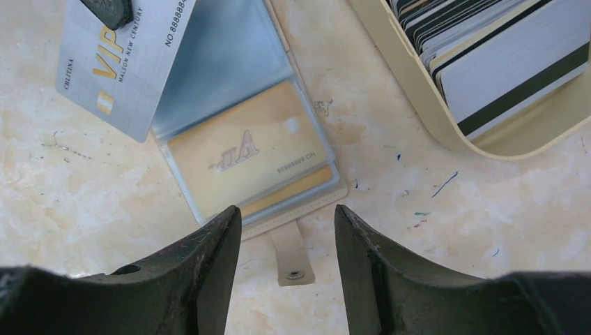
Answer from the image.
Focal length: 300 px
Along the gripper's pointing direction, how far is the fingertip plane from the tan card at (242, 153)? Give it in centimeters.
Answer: 4.5 cm
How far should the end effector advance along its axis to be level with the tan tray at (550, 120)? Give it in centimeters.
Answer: 5.3 cm
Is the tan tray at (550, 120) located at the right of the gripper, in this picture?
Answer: yep
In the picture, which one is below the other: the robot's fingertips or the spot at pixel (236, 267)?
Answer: the spot at pixel (236, 267)
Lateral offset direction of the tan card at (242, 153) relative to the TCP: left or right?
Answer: left
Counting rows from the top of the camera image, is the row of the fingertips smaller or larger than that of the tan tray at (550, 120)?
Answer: larger
